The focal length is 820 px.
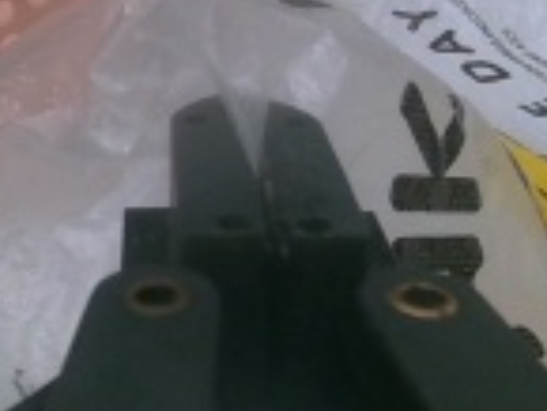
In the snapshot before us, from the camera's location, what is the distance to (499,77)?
0.319 meters

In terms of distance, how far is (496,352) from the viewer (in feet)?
0.222

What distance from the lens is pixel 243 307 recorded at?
3.27 inches

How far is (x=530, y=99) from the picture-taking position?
0.316 meters

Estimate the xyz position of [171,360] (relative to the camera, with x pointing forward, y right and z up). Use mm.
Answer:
(64, -8, -12)

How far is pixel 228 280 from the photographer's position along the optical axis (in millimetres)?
82

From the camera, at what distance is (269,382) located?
87 millimetres

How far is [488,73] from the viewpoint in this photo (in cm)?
32.0

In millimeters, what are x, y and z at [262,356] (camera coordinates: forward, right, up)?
(85, -1, -15)

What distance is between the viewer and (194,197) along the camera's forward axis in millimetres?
88

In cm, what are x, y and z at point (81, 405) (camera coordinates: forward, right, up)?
(5.9, -1.4, -1.4)

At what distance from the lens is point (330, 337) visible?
83 mm
